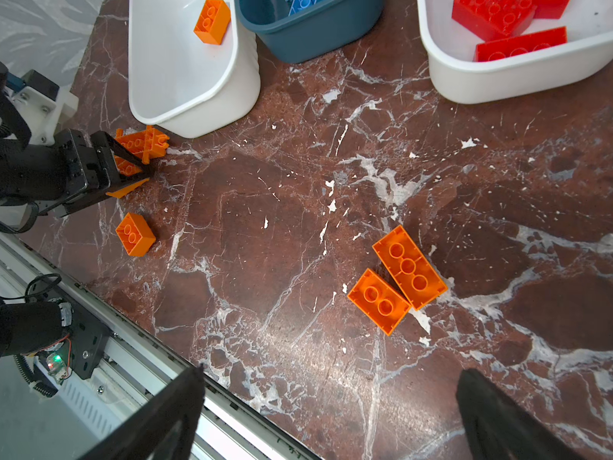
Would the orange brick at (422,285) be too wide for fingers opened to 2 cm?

Yes.

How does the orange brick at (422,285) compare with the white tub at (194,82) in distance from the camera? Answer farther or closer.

Closer.

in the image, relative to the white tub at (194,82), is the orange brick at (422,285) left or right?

Right.

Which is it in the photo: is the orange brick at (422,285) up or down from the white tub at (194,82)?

Down.

